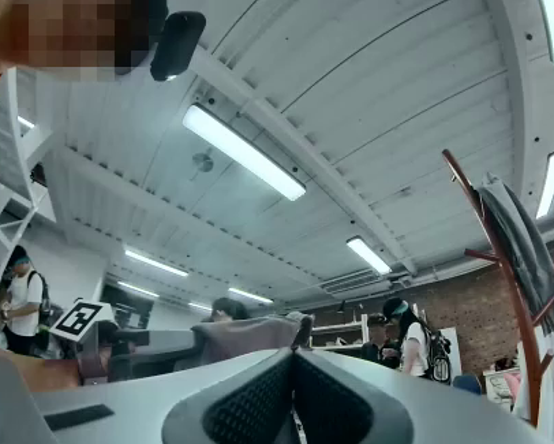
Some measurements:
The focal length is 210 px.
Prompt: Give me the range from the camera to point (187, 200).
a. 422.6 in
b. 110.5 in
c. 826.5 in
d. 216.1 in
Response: b

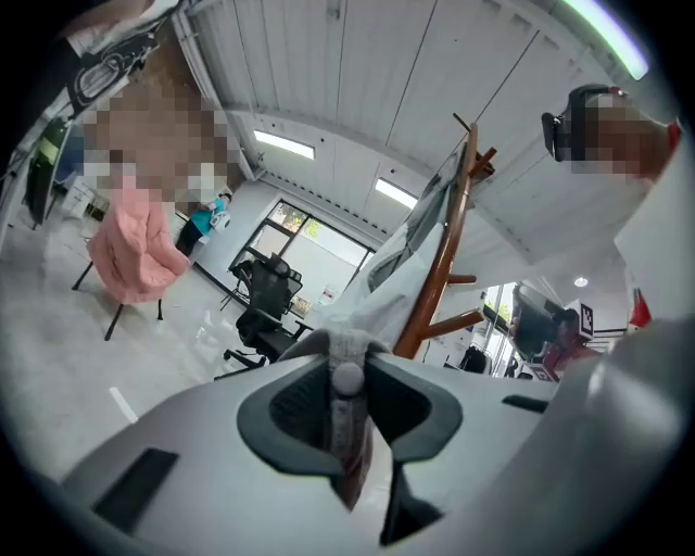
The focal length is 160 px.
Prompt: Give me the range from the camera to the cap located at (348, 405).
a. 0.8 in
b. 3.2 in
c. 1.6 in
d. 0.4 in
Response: b

